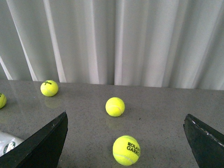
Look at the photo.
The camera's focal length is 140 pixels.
Measured from the fingertips, the plain yellow ball at (114, 106) is 36.7 cm away.
